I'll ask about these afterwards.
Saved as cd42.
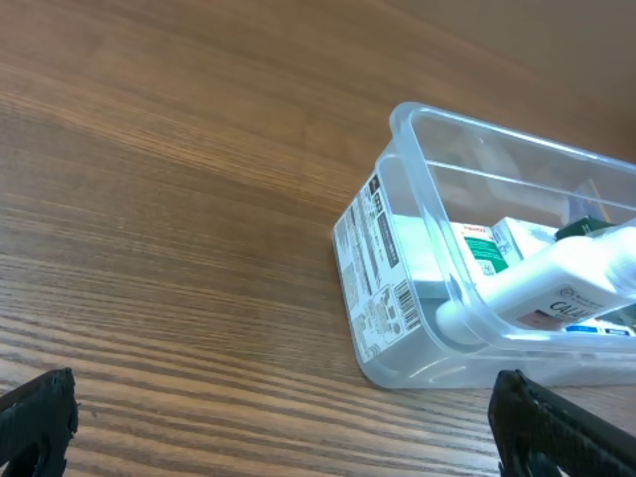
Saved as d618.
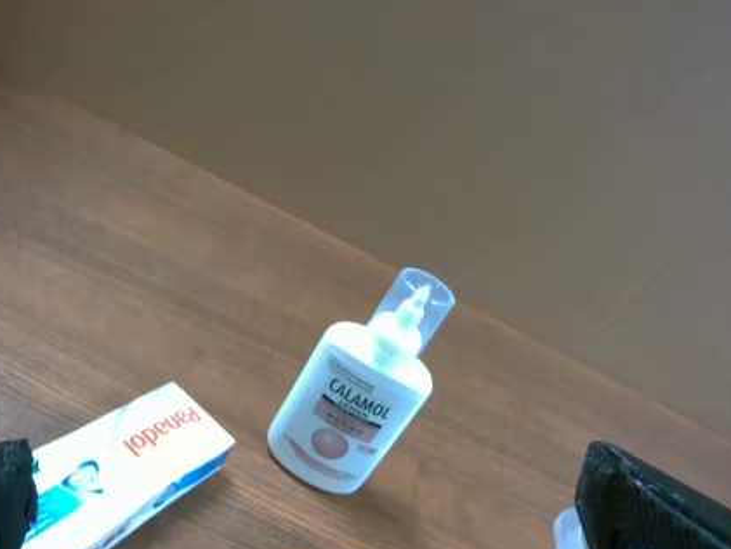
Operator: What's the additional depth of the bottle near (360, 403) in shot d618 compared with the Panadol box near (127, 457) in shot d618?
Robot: 0.047 m
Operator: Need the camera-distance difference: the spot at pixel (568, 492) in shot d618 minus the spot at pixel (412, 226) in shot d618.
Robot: -0.177 m
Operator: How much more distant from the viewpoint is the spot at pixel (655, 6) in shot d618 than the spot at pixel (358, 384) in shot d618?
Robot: 0.218 m
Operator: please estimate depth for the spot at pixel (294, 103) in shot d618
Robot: 0.575 m
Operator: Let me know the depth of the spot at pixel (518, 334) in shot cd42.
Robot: 0.160 m
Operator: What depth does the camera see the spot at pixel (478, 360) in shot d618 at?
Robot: 0.551 m
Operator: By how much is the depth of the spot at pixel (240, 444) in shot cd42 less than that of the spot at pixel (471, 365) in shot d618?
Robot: 0.342 m
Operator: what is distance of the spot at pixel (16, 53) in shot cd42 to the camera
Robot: 0.259 m
